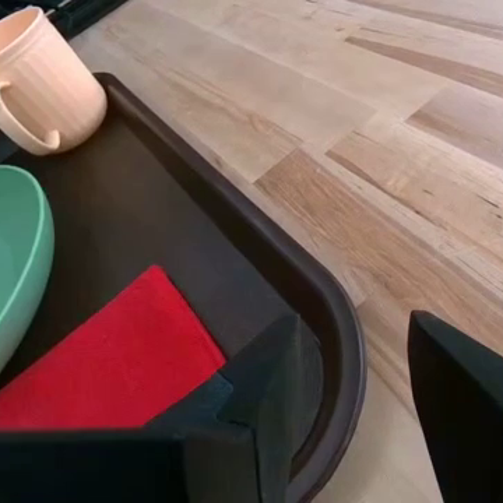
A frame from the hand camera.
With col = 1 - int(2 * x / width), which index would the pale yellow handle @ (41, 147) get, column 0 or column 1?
column 1
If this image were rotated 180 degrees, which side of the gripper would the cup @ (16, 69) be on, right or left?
right
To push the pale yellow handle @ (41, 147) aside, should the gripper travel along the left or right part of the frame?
left
